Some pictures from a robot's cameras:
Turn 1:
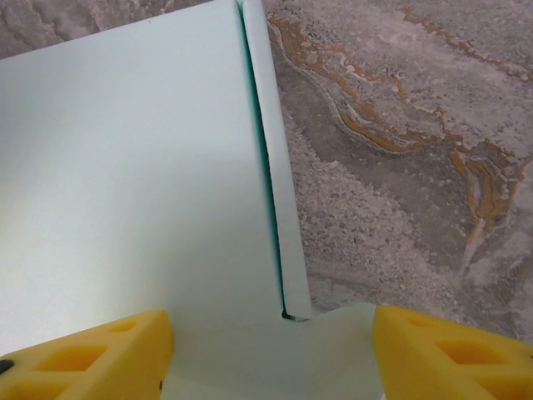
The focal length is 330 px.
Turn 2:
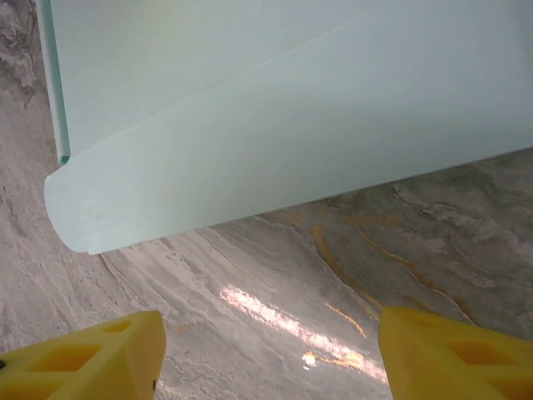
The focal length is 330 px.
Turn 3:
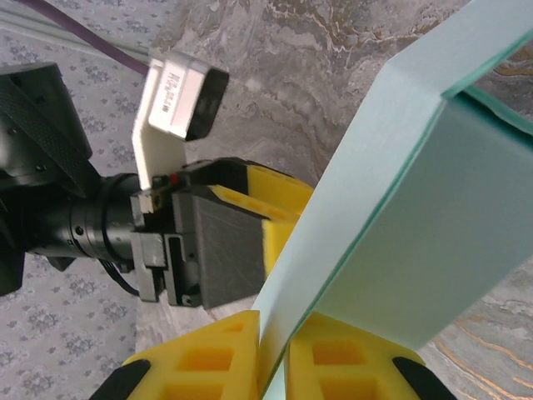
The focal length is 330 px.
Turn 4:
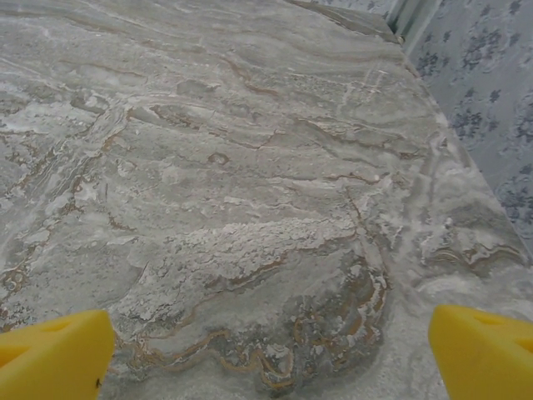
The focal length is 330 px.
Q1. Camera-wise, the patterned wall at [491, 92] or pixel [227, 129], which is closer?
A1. Pixel [227, 129].

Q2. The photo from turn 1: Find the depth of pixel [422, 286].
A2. 4.8 inches.

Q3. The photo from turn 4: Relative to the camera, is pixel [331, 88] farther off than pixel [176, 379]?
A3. Yes.

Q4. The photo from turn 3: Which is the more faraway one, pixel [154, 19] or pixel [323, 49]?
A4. Pixel [154, 19].

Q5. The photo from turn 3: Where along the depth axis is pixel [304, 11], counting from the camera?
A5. 11.0 inches.

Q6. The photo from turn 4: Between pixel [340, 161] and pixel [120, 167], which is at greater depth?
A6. Pixel [340, 161].

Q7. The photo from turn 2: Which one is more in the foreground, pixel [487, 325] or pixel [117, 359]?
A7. Pixel [117, 359].

